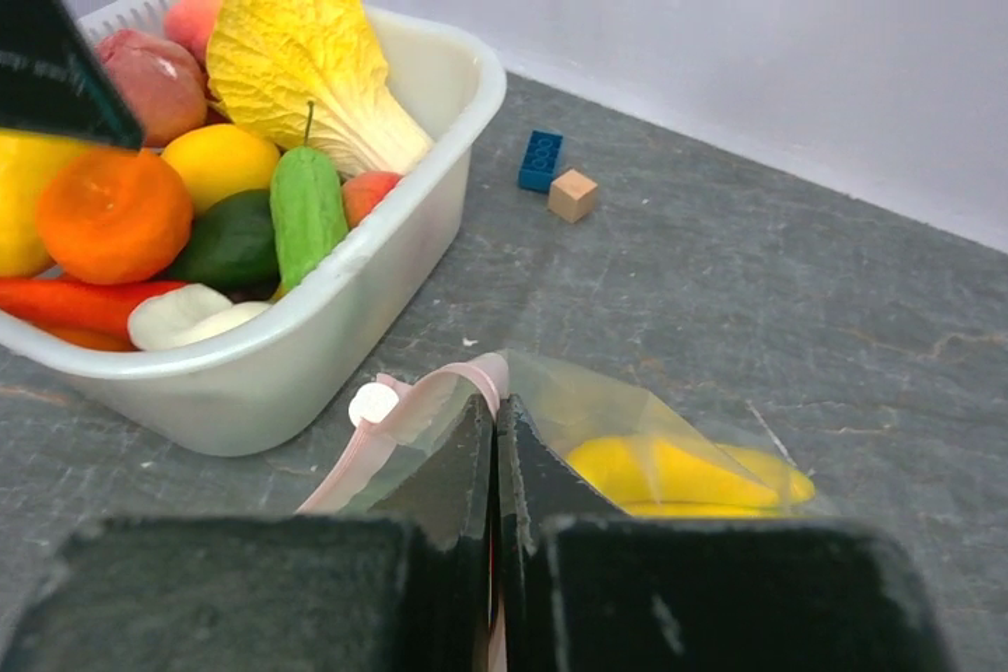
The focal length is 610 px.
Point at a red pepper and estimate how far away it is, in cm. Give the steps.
Pixel: (66, 304)
Endpoints: (71, 328), (72, 280)
Apparent span = √((72 − 71)² + (328 − 280)²) = 48 px
Physical span ≈ 2.8 cm
Depth = focal length × physical span ÷ apparent span = 610 × 2.8 ÷ 48 = 35.6 cm
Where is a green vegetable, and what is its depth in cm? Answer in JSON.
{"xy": [227, 259], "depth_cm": 38.6}
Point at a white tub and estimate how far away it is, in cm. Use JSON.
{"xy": [231, 392], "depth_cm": 32.0}
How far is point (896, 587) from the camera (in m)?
0.03
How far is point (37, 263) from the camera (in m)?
0.37
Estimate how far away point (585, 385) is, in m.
0.44
